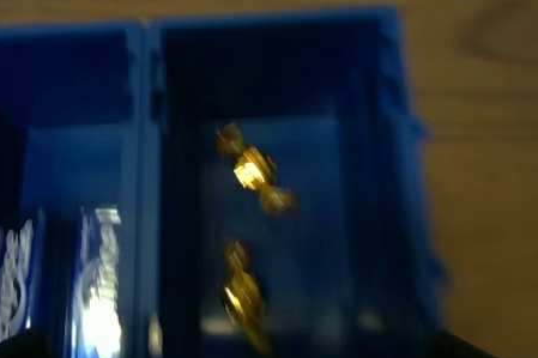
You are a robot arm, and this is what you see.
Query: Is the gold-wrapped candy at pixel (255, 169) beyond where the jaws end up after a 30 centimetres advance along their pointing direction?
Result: No
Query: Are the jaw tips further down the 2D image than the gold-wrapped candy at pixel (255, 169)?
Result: Yes
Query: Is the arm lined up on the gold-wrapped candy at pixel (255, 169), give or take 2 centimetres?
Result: Yes
